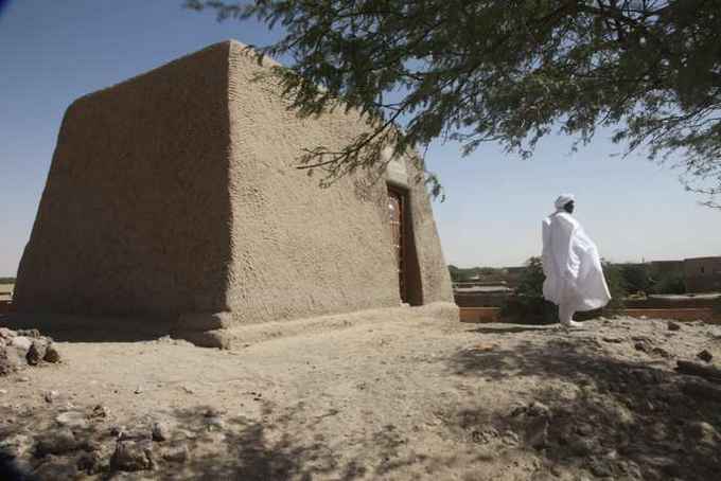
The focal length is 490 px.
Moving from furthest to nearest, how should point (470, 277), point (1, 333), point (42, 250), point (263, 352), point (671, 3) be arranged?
point (470, 277)
point (42, 250)
point (263, 352)
point (1, 333)
point (671, 3)

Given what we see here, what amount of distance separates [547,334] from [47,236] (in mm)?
6116

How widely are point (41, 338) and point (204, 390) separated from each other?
1.35 metres

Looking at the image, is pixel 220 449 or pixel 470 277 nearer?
pixel 220 449

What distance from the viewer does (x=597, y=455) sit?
8.80ft

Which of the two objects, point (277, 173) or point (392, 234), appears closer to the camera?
point (277, 173)

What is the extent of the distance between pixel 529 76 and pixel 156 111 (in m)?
3.98

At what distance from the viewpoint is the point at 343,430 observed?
279 centimetres

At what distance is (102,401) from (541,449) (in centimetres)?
246

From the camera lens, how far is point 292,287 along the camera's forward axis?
5117 millimetres

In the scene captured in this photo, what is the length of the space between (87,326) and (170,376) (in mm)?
2278

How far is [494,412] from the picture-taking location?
3.00m

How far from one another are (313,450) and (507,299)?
282 inches

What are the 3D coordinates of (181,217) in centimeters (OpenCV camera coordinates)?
(-176, -22, 486)

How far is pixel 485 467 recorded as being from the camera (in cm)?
252

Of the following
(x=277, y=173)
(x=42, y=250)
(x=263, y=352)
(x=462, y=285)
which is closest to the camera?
(x=263, y=352)

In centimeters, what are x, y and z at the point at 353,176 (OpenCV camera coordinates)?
(-9, -86, 662)

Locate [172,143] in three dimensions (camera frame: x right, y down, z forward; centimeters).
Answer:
(-196, -101, 512)

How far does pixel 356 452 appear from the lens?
2594 mm

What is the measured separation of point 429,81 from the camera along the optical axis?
9.75ft

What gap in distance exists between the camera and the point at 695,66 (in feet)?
7.68

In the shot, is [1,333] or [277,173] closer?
[1,333]

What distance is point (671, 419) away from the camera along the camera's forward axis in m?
3.21
